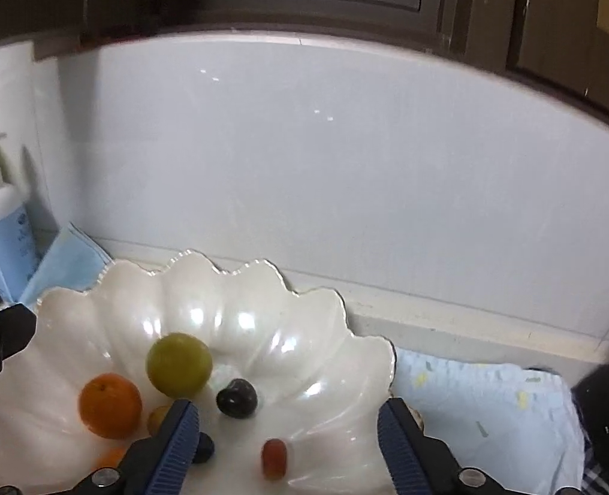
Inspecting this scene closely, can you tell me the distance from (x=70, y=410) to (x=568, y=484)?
1.266 ft

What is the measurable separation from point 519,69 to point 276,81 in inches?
8.10

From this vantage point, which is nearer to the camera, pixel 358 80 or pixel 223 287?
pixel 358 80

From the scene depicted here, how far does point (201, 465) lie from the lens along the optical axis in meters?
0.200

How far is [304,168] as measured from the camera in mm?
267

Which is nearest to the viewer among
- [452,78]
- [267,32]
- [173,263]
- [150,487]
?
[150,487]

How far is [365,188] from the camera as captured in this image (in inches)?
10.49

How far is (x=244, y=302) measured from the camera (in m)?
0.290

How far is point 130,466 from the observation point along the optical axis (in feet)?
0.234

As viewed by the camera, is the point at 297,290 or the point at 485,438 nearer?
the point at 485,438

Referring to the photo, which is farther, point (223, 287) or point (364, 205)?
point (223, 287)

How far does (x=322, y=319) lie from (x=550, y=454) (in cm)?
21.7

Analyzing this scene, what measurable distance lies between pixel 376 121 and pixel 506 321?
207 millimetres

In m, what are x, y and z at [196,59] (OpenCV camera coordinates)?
(-0.075, -0.139, 0.236)

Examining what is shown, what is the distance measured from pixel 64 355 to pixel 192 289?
0.120m

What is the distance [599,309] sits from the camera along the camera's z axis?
0.881ft

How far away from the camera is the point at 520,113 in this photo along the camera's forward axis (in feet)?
0.702

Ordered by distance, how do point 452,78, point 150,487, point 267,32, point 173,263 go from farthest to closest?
point 173,263 → point 267,32 → point 452,78 → point 150,487

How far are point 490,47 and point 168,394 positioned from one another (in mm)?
369

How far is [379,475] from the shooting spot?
6.59 inches

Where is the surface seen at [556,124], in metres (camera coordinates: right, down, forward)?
(0.179, -0.096, 0.210)

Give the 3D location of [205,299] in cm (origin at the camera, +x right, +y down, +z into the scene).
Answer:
(-8.1, 4.2, 29.3)

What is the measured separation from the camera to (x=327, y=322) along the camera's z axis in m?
0.265
